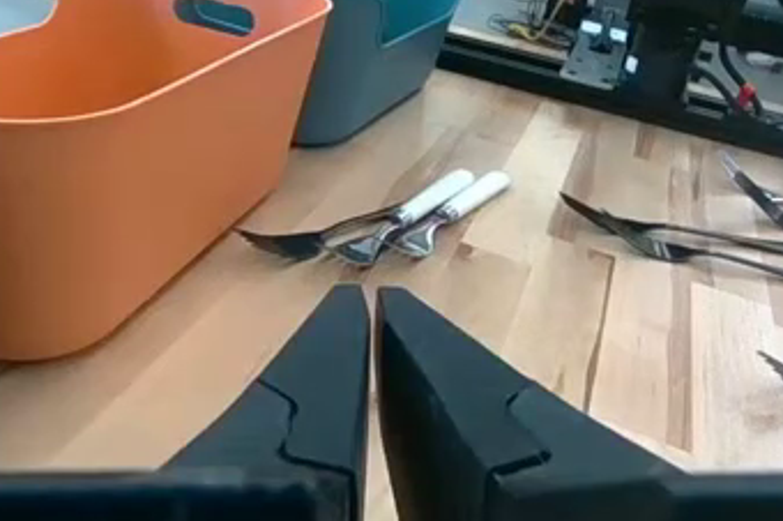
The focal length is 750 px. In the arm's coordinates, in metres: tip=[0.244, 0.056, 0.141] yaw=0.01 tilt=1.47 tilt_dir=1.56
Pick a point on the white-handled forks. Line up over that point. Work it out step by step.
White-handled forks: at (441, 194)
Going straight down, the gripper lands: below the picture
Error right in the picture ~ 0.098 m
Error up in the picture ~ 0.339 m
Picture right, in the arm's axes = (cos(yaw), sin(yaw)) = (cos(0.01), sin(0.01)) = (1.000, 0.010)
Picture up, in the arm's axes = (-sin(yaw), cos(yaw)) = (-0.010, 1.000)
Move = error right * picture right + error up * picture up = 0.098 * (1.000, 0.010) + 0.339 * (-0.010, 1.000) = (0.095, 0.340) m
New position = tip + move = (0.244, 0.056) + (0.095, 0.340) = (0.339, 0.396) m
Length of the move = sqrt(0.095**2 + 0.340**2) = 0.353 m
Lined up already (within 0.02 m)? 0.353 >= 0.02, so no
